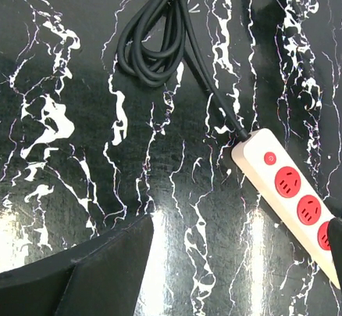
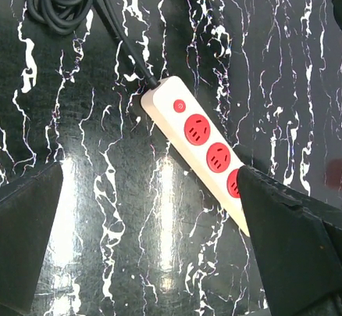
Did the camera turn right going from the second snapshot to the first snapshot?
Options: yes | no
no

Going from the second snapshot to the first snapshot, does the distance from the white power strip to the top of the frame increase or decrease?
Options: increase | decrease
increase

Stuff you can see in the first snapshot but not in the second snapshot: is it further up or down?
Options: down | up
up

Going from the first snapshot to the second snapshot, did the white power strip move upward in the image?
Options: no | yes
yes

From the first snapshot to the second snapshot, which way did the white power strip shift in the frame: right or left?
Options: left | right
left

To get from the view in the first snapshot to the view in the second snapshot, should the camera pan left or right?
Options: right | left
right

